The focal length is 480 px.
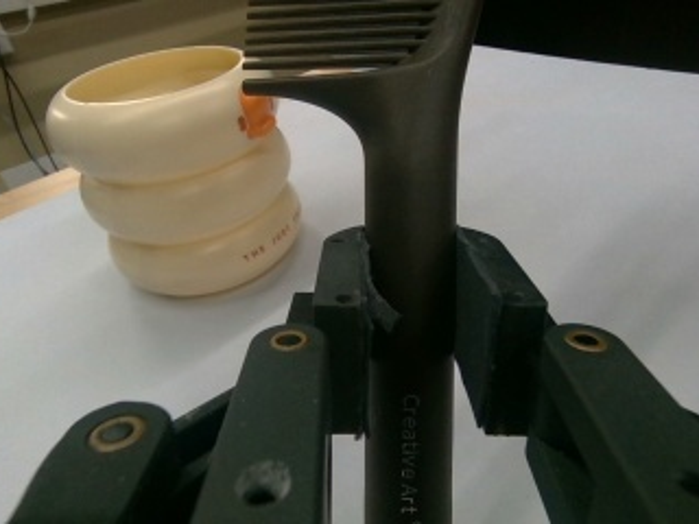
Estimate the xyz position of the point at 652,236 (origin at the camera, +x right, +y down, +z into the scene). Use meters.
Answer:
(0.157, -0.013, 0.241)

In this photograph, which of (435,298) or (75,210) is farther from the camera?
(75,210)

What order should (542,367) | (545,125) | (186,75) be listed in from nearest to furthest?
(542,367) < (186,75) < (545,125)

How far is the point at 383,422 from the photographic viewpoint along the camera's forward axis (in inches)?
3.64

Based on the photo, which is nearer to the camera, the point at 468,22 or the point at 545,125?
the point at 468,22

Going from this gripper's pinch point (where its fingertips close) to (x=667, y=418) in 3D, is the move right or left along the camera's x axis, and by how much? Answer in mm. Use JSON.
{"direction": "right", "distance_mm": 25}

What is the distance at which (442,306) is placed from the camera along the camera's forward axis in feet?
0.301

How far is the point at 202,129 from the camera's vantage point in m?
0.190

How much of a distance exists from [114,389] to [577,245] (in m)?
0.230

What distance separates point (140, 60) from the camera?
243 mm

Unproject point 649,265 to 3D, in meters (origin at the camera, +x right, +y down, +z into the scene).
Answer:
(0.145, 0.002, 0.225)

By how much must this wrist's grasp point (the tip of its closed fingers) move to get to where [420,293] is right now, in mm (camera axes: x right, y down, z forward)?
(1, 4, -21)

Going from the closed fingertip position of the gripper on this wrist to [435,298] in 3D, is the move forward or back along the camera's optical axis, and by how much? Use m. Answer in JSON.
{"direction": "back", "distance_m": 0.020}

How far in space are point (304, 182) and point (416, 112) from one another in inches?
9.94

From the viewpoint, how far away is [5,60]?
120.2 cm

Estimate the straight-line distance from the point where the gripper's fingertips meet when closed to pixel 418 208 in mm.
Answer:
28

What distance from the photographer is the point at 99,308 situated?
24.6 cm

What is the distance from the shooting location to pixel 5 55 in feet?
3.930

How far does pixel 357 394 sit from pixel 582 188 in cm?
25.6

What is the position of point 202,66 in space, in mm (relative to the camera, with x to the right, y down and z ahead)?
(-77, -102, 248)

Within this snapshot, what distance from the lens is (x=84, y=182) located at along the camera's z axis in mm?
223

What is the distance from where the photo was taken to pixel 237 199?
21.5 centimetres

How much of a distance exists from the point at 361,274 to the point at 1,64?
149.7 cm

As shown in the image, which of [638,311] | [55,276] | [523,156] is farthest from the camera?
[523,156]

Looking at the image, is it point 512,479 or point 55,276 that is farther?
point 55,276

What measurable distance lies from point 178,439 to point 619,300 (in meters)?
0.205
